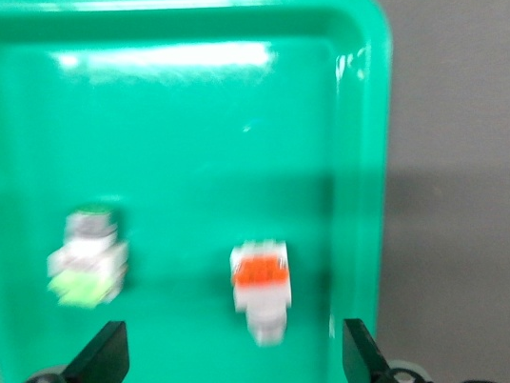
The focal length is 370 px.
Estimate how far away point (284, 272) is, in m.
0.239
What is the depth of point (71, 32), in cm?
22.0
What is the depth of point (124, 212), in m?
0.258
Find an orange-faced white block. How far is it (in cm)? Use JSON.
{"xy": [262, 287], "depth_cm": 24.0}
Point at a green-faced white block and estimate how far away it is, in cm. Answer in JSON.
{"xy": [88, 259], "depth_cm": 23.9}
